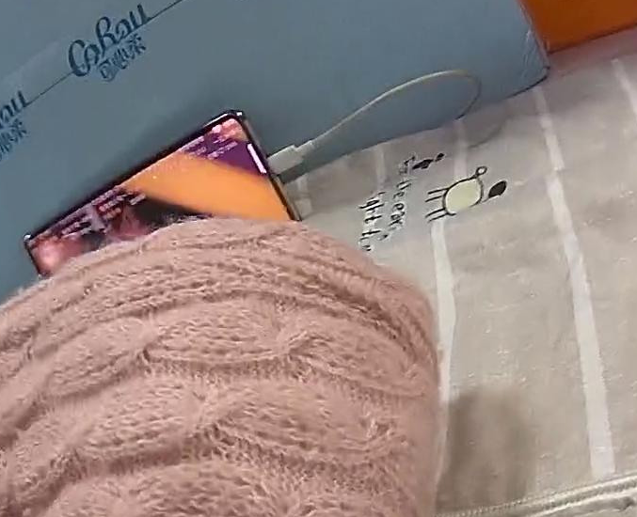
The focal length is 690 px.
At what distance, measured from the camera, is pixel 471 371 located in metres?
0.189

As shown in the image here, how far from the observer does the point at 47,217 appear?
41.3cm

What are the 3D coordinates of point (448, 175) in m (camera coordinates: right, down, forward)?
(0.063, -0.041, 0.339)

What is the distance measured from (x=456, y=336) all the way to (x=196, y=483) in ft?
0.384

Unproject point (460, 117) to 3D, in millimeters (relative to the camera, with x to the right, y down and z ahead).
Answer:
(81, -80, 387)

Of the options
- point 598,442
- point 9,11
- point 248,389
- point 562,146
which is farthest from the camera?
point 9,11

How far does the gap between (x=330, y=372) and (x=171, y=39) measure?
301 millimetres

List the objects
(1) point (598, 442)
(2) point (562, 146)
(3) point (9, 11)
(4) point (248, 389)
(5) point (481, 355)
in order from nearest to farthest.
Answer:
(4) point (248, 389) → (1) point (598, 442) → (5) point (481, 355) → (2) point (562, 146) → (3) point (9, 11)

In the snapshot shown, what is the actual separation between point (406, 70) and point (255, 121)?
8.9cm

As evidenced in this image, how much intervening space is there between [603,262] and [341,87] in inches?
8.76

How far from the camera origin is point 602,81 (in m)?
0.342

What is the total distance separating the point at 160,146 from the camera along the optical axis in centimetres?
39.8

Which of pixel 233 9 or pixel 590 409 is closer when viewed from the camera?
pixel 590 409

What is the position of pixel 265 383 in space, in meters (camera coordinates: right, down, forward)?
(-0.009, 0.021, 0.118)

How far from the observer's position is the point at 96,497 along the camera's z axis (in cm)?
11.1

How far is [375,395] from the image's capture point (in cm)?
12.3

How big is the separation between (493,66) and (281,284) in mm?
293

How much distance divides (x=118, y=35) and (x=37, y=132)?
77 mm

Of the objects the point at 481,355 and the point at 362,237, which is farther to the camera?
the point at 362,237

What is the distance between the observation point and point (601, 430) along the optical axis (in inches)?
5.77

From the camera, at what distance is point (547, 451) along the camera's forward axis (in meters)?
0.150

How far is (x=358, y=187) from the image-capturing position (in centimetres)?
37.9

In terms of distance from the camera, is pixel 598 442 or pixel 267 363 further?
pixel 598 442
